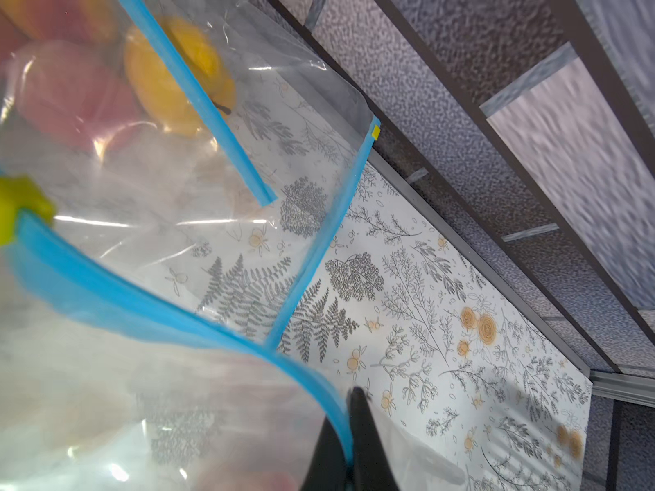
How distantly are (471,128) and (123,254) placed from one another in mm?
347

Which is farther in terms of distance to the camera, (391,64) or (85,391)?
(391,64)

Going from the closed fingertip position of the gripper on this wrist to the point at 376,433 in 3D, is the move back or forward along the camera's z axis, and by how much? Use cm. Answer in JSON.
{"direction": "back", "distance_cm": 2.1}

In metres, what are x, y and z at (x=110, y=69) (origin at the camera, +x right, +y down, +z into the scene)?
(-0.143, -0.109, 0.192)

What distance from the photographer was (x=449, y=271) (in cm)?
36.8

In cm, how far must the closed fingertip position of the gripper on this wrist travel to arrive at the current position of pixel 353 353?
20.2

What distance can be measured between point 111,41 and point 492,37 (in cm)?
28.6

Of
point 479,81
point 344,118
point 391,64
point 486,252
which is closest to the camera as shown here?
point 479,81

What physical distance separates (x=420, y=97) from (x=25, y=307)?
1.215ft

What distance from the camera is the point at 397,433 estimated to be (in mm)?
291

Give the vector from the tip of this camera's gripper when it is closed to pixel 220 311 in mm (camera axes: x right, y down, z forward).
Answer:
(-99, 2, 149)

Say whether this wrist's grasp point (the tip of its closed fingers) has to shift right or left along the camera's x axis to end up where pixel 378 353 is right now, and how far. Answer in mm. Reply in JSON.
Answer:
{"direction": "right", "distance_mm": 50}

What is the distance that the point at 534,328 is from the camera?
426 millimetres

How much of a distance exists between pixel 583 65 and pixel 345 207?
22.4 cm

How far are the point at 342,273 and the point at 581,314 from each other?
422mm

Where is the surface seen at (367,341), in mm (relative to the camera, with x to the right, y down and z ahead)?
(45, 98, 298)

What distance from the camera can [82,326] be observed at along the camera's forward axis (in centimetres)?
20.7

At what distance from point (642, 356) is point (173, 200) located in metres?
0.71

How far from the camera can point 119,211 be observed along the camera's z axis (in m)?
0.23

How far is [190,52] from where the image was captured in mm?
201

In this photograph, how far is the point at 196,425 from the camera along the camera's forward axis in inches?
8.75

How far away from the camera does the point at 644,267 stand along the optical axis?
0.31 metres

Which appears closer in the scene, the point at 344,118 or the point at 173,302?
the point at 173,302

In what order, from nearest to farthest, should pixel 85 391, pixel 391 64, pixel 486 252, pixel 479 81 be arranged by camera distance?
pixel 85 391 < pixel 479 81 < pixel 391 64 < pixel 486 252

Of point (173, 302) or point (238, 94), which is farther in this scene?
point (238, 94)

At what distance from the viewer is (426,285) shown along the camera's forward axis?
0.35 meters

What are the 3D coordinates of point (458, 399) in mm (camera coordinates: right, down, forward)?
(166, 181, 336)
